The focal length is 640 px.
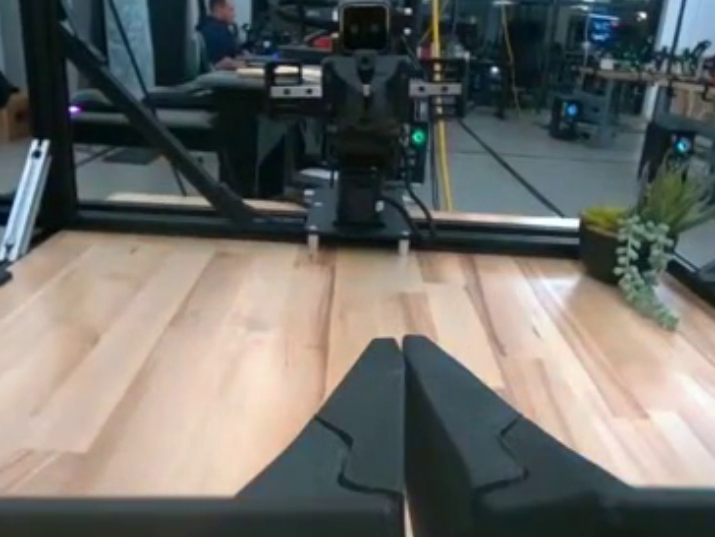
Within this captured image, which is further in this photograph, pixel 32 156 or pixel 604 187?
pixel 604 187

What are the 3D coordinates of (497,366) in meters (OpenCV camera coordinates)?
(0.111, 0.078, 0.510)

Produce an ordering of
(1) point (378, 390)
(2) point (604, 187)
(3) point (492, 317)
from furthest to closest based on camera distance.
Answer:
(2) point (604, 187), (3) point (492, 317), (1) point (378, 390)

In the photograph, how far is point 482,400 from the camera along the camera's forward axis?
8.0cm

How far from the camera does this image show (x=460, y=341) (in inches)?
21.70

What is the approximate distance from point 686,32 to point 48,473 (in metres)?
6.221

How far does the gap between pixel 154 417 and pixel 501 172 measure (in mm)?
5239

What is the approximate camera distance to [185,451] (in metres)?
0.385

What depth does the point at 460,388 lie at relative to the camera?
84 millimetres

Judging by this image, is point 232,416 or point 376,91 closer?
point 232,416

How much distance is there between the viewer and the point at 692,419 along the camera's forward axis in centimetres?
45.6

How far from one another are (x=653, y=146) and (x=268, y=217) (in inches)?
213.80

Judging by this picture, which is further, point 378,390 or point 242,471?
point 242,471

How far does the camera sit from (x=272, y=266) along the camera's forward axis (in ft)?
2.270

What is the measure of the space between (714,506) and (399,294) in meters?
0.600

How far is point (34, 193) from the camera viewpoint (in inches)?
27.47

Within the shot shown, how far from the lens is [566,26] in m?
5.848

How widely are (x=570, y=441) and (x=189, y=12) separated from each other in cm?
624.1

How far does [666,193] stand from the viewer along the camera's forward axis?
26.15 inches

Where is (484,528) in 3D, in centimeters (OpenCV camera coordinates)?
(1.2, 2.5, 6.3)

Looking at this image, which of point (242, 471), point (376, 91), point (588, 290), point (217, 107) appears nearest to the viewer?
point (242, 471)

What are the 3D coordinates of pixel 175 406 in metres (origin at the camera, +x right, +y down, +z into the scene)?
(-0.124, 0.093, 0.429)

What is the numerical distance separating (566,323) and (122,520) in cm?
60.0
